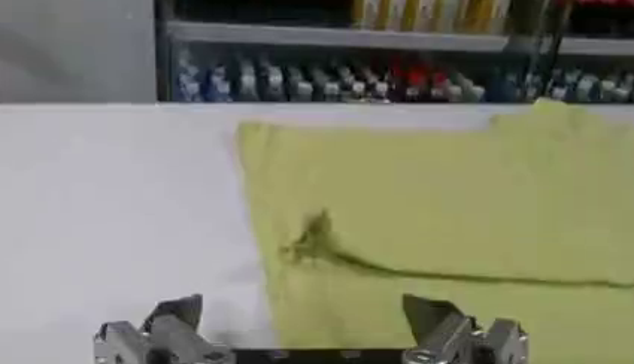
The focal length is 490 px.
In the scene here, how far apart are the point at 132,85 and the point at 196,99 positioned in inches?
24.62

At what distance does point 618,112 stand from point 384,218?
0.431 metres

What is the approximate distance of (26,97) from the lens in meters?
1.658

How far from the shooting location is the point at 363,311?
0.260 m

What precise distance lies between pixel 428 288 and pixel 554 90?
4.671ft

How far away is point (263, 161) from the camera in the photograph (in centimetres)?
39.9

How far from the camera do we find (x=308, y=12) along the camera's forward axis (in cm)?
123.5

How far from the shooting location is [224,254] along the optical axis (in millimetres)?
291

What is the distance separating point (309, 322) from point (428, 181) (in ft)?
0.641

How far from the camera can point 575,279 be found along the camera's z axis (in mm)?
306

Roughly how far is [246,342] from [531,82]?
1.299 meters

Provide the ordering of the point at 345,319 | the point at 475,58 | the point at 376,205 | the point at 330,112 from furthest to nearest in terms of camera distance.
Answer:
1. the point at 475,58
2. the point at 330,112
3. the point at 376,205
4. the point at 345,319

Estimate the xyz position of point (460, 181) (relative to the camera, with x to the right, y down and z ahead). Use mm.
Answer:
(115, -1, 409)

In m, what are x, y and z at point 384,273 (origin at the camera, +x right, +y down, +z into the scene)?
(0.038, 0.054, 0.292)

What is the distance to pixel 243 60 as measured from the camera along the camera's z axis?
1.359 metres

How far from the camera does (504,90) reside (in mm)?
1415

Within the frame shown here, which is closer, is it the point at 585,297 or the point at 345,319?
the point at 345,319

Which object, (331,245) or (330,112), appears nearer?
(331,245)

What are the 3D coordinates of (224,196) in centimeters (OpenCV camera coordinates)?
(-6.7, 1.0, 34.8)

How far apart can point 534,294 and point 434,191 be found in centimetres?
11.7

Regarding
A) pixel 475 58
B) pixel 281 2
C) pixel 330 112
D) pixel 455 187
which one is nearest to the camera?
pixel 455 187

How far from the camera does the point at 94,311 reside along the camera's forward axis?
0.777 ft

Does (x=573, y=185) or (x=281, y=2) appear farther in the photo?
(x=281, y=2)
